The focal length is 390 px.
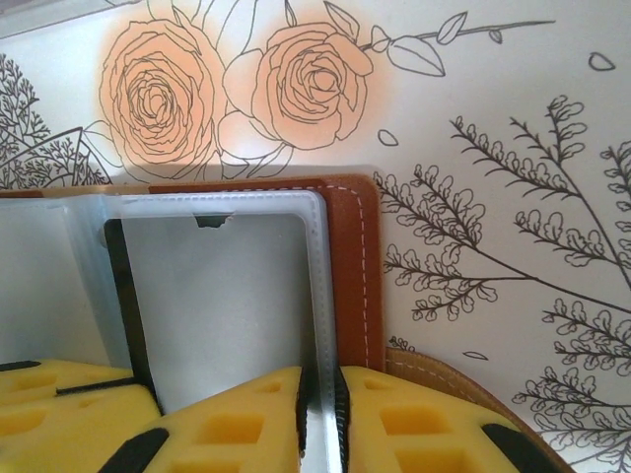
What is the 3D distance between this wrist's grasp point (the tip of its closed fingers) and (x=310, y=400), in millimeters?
7

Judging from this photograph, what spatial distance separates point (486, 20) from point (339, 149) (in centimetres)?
3.6

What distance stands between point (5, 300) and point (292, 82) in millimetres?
118

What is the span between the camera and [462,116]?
0.241 ft

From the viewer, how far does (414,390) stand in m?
0.074

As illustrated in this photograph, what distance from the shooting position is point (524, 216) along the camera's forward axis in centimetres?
7.4

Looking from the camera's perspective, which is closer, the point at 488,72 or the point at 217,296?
the point at 488,72

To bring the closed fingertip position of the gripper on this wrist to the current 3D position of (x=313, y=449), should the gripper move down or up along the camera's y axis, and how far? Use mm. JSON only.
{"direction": "down", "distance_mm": 20}

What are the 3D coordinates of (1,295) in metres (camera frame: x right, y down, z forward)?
(-0.103, 0.019, 0.124)

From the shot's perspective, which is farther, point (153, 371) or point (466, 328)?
point (153, 371)

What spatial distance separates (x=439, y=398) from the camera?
7.1 centimetres

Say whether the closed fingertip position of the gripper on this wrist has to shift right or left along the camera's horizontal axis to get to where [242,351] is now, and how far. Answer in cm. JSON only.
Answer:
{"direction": "left", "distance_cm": 2.1}

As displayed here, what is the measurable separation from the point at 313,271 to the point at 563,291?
2.00 inches

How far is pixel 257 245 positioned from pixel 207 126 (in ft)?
0.106

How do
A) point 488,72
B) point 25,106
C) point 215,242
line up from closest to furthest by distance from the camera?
point 488,72, point 215,242, point 25,106

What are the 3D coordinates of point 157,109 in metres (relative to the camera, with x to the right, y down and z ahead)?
(-0.041, -0.032, 0.098)

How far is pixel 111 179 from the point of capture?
0.109 metres

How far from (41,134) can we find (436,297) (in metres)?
0.122

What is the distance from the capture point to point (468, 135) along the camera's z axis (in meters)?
0.074

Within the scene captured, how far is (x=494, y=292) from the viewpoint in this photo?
0.080m

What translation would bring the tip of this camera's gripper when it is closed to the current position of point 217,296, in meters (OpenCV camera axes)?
(-0.026, -0.021, 0.003)

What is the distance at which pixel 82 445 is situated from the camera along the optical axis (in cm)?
8.4

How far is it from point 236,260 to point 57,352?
7.8 centimetres

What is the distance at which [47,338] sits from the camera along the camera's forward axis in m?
0.122

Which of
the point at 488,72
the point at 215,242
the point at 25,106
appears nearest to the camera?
the point at 488,72

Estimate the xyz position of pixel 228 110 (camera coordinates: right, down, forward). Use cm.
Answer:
(-2.1, -3.0, 9.1)
